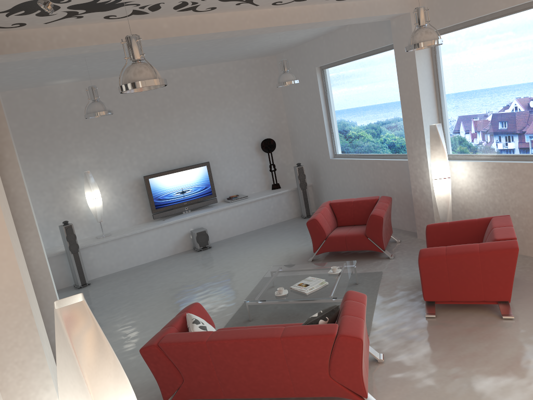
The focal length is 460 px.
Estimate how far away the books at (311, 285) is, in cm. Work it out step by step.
Endpoints: (290, 288), (328, 283)
True span ≈ 44.5 cm
Span in the image = √((328 - 290)² + (288 - 283)²) = 38 px
Depth = focal length × true span / span in the image = 460 × 44.5 / 38 = 538.7 cm
